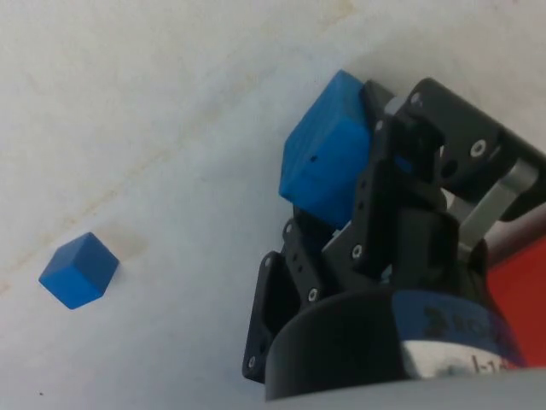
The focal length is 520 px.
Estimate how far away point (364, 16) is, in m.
0.23
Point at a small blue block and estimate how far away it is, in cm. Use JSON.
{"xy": [78, 273], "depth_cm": 29.8}
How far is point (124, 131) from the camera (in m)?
0.28
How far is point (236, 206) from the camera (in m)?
0.30
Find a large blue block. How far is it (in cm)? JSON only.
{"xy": [327, 149], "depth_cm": 21.8}
